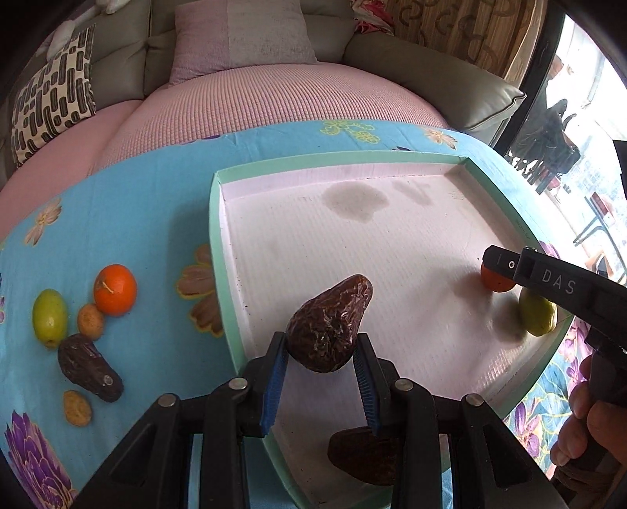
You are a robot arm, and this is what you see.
- the blue flowered cloth @ <140, 214> depth estimate: 7 inches
- required jaw opening for the dark date @ <321, 333>: 1 inch
- the dark date @ <321, 333> size along longest axis: 2 inches
- camera range to the dark date @ <321, 333>: 4 inches
